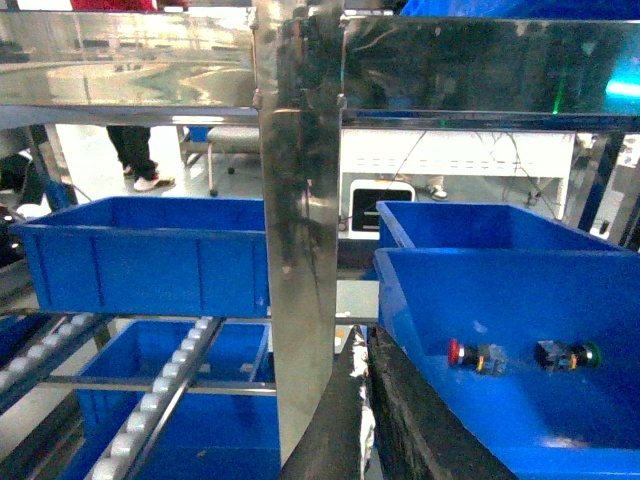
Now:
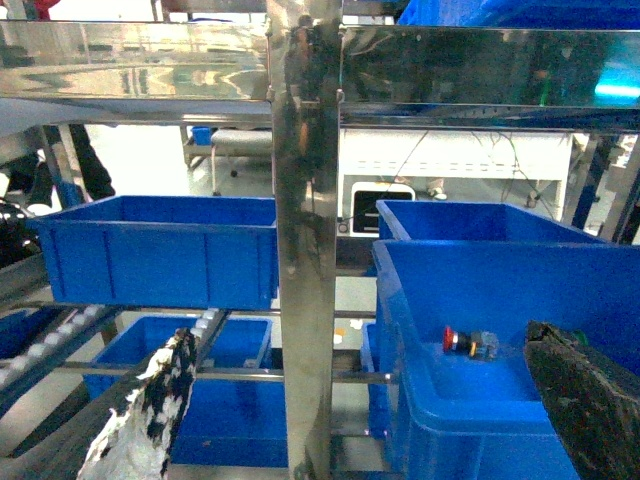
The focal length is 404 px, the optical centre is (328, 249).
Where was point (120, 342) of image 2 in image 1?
[112, 348]
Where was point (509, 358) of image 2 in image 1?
[517, 372]
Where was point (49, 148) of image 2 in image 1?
[36, 148]
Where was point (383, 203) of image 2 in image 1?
[384, 204]
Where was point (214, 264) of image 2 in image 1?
[207, 271]
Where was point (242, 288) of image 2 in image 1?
[237, 296]
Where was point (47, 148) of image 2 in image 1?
[34, 147]
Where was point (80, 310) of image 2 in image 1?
[68, 318]
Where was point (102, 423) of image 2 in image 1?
on the gripper
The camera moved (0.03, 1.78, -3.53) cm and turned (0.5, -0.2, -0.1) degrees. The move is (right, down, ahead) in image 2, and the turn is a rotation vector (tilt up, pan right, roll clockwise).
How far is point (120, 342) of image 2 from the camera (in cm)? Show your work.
In image 1: (112, 348)
Lens distortion: small
Corrected for the turn = (112, 348) rotated by (-0.5, 0.2, 0.1) degrees = (113, 351)
Shift in y = 351 - 342 = 9 px, too small to triangulate
Depth ~ 121.6 cm
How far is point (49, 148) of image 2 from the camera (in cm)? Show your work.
In image 1: (36, 148)
Lens distortion: small
Corrected for the turn = (36, 148) rotated by (-0.5, 0.2, 0.1) degrees = (39, 151)
Shift in x = 39 - 49 = -10 px
Pixels from centre = 39 - 328 = -289 px
Depth = (focal length * move right - pixels from centre * move ahead) / shift = (404 * 0.03 - (-289) * (-3.53)) / (-10) = (12.12 - 1020.17) / (-10) = -1008.05 / (-10) = 100.8 cm
